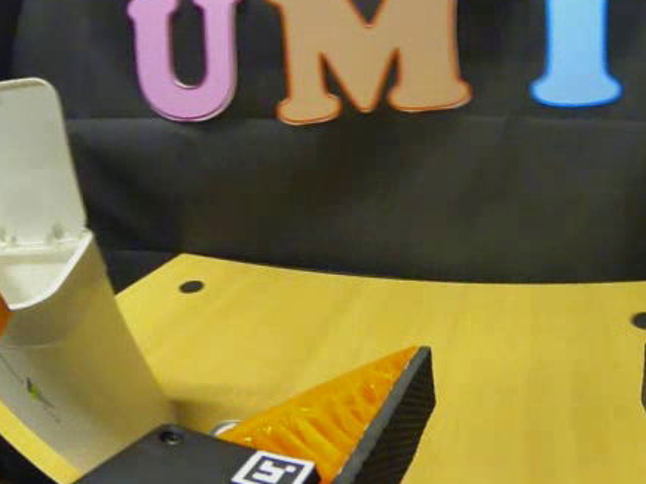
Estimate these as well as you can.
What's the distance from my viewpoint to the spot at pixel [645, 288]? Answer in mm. 727 mm.
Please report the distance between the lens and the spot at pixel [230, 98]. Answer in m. 0.944 m.
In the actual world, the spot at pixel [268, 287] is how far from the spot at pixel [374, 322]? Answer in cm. 26.0 cm.
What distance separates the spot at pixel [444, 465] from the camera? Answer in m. 0.480 m.
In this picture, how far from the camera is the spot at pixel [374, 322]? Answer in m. 0.794 m.
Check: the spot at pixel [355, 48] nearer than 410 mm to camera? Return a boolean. False
